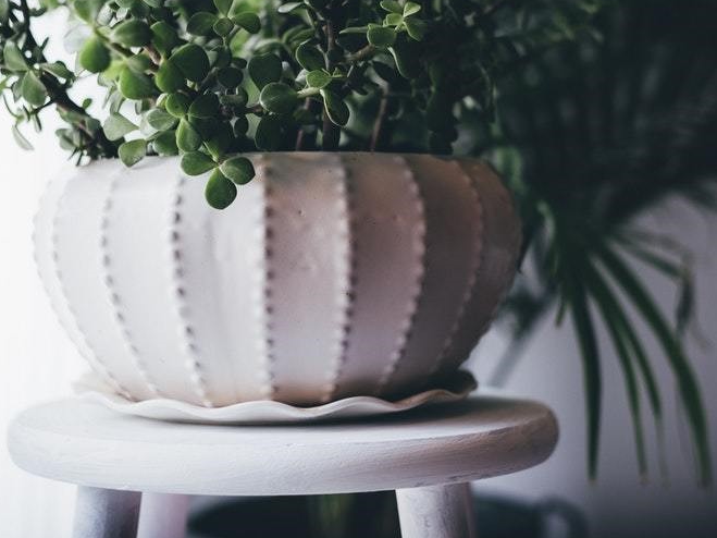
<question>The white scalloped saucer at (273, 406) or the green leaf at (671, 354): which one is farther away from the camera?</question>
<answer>The green leaf is further.</answer>
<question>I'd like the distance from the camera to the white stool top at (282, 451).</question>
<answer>The white stool top at (282, 451) sits about 63.6 centimetres away.</answer>
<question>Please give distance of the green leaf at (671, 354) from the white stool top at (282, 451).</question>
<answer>Around 37.4 centimetres.</answer>
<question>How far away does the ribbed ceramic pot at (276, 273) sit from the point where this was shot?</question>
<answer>65.1 centimetres, roughly.</answer>
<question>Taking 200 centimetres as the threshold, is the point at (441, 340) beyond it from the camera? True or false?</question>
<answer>False.</answer>
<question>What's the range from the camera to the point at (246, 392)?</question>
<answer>It's about 68.1 centimetres away.</answer>
